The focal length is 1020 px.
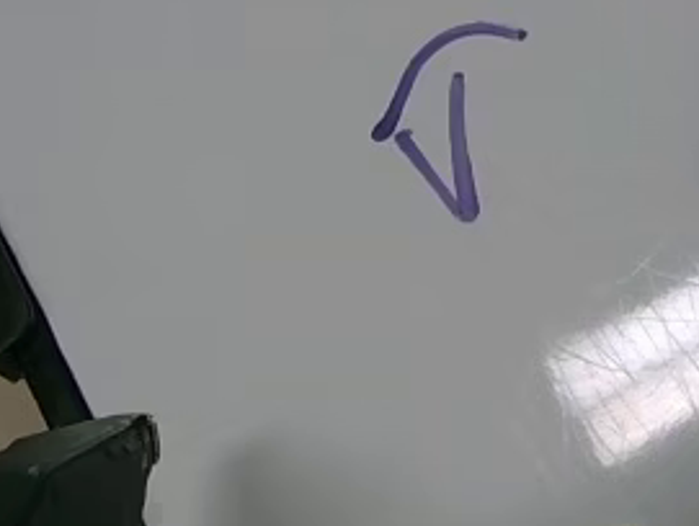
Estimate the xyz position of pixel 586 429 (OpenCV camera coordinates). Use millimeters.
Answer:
(28, 20, 119)

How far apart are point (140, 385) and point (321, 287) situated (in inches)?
1.00

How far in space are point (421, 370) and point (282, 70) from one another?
0.047m

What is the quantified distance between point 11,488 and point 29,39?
88 millimetres

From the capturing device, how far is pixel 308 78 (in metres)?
0.142

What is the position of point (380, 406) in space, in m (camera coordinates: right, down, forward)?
(0.004, 0.018, 0.123)

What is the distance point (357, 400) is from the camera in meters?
0.123

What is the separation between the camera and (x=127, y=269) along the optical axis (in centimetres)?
13.2

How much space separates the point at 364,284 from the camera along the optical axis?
0.424 feet

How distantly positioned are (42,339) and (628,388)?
0.072m

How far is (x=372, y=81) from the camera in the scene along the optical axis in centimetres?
14.1

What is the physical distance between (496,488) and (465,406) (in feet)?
0.035

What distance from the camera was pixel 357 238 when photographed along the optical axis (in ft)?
0.433

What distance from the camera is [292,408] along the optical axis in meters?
0.123

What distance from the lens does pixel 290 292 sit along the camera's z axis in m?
0.129

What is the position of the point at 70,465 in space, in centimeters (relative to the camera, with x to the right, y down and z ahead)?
(-2.2, 1.7, 8.2)

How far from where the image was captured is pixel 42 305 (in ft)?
0.428

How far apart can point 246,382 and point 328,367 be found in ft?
0.034
